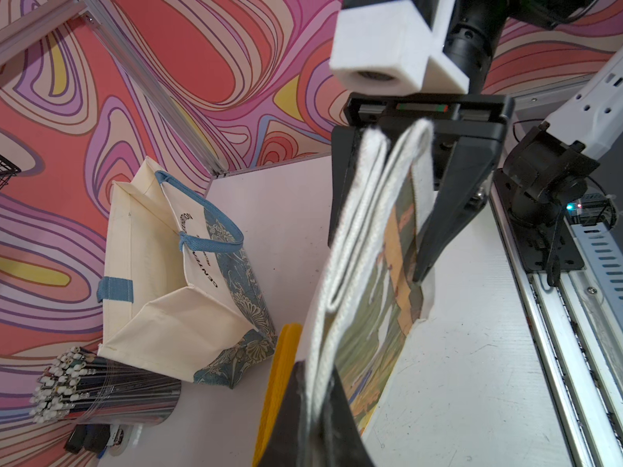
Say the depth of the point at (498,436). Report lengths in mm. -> 321 millimeters
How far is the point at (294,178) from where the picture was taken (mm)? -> 690 millimeters
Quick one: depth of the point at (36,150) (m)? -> 0.462 meters
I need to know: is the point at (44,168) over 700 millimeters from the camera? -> No
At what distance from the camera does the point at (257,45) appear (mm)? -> 563 millimeters
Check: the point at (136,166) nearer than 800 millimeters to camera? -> Yes
